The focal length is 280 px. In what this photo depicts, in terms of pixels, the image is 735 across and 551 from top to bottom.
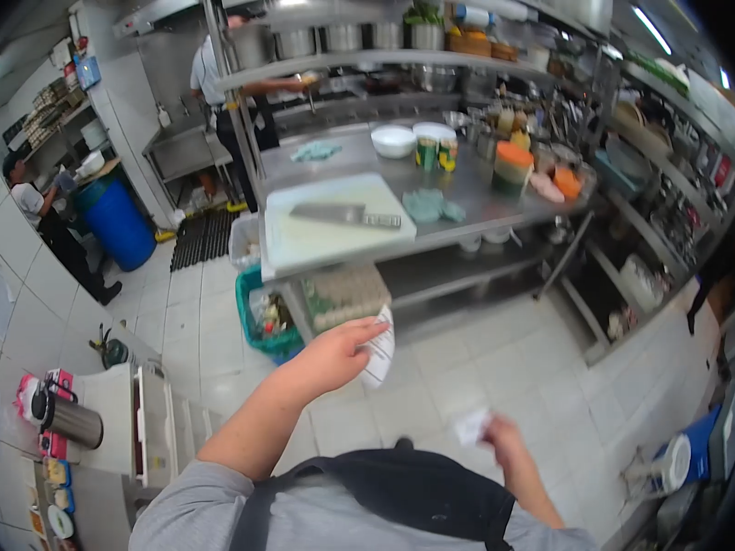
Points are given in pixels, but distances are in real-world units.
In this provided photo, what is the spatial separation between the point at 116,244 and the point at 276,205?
1856 mm

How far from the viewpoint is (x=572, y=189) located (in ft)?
2.976

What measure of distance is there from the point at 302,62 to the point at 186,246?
1.668 metres

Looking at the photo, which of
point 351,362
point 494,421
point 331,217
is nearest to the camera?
point 351,362

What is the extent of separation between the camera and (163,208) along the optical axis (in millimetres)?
1753

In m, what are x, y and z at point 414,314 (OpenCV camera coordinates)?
(0.244, 0.198, 1.430)

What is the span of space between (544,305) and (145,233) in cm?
291.4

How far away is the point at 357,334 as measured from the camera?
1.172ft

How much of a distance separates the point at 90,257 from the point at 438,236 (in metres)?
2.384

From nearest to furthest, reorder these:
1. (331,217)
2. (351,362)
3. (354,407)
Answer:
(351,362) → (331,217) → (354,407)

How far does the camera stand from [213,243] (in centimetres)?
192.3

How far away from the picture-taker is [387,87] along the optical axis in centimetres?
174.3

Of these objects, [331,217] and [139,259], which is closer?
[331,217]

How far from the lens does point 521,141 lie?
857mm

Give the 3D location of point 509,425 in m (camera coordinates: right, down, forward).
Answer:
(0.276, 0.280, 0.431)

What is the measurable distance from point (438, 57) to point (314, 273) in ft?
6.449

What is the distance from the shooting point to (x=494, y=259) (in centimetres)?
128.6

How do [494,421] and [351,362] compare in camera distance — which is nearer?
[351,362]

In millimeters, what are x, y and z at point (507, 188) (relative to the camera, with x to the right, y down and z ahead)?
(531, -331, 937)

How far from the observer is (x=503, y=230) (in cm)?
119.2

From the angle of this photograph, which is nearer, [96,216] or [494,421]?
[494,421]

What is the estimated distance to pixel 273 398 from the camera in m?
0.301

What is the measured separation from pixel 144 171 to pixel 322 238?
6.135ft
